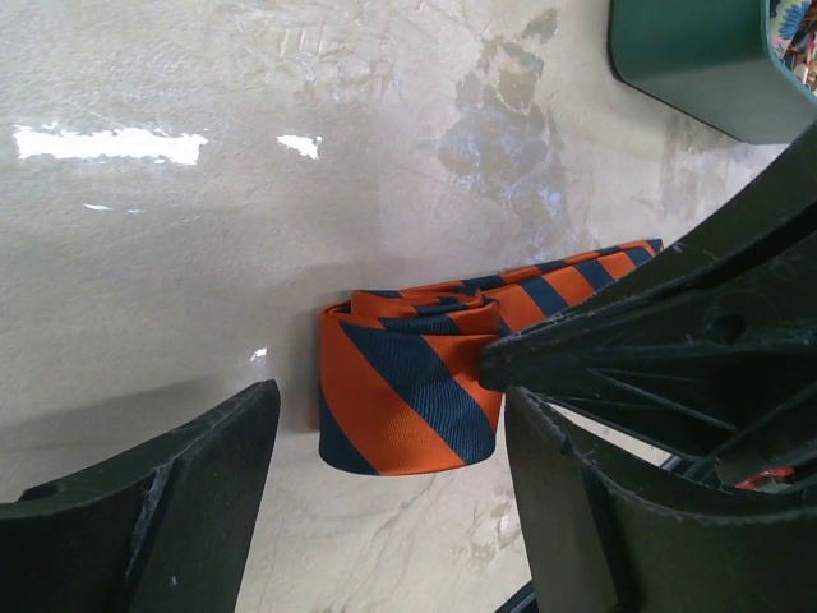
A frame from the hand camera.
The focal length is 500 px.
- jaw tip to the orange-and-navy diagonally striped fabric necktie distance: 0.8 inches
